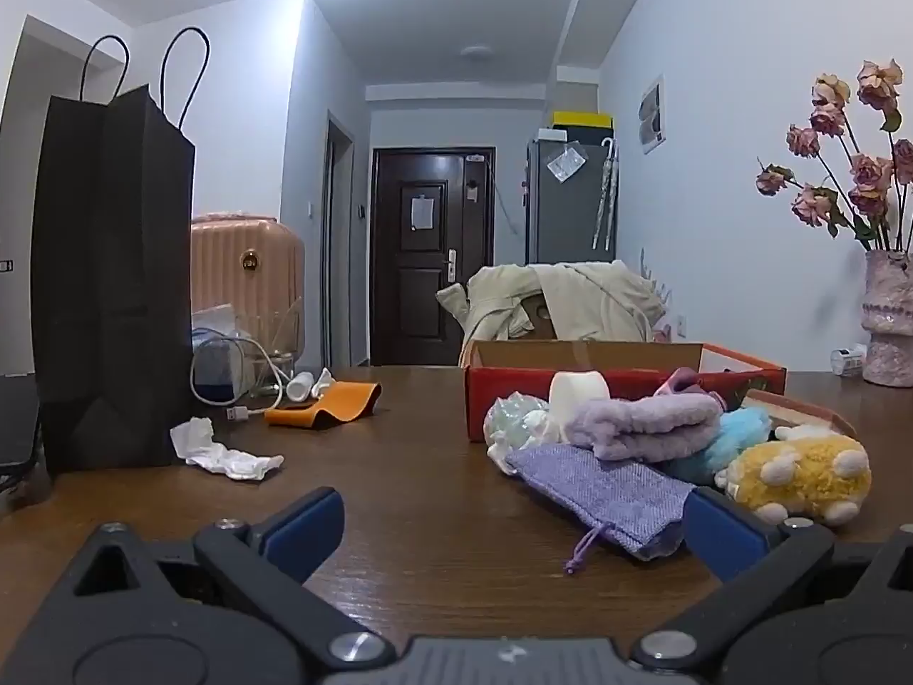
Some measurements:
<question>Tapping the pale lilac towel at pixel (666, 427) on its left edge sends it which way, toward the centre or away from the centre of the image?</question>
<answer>away from the centre</answer>
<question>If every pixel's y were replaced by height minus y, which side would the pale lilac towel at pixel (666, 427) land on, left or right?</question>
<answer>right</answer>
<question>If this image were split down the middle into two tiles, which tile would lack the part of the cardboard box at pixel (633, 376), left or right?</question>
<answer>left</answer>
